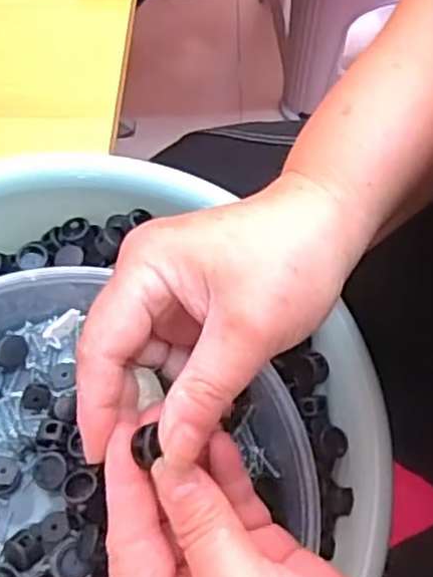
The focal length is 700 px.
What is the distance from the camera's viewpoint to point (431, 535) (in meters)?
0.431

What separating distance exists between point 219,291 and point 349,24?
73.5cm

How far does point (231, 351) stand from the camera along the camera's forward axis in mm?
254

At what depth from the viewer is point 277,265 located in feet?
0.846

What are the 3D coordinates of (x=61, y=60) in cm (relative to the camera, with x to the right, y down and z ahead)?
(-12.1, -18.0, 54.7)

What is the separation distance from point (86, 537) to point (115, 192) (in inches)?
7.03

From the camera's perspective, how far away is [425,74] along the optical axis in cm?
28.6

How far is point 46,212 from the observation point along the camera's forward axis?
1.339 feet

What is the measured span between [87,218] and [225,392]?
0.638ft

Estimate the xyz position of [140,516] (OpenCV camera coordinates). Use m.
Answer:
(-0.027, 0.080, 0.262)

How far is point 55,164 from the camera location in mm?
385

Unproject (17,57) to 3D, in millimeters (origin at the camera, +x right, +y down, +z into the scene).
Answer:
(-157, -184, 553)

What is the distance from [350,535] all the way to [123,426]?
5.87 inches

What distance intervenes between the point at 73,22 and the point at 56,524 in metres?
0.387

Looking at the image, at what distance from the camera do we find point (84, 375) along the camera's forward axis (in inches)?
10.58

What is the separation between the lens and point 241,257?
259 mm

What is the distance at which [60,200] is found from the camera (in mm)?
400

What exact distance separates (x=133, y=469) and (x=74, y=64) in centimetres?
37.6
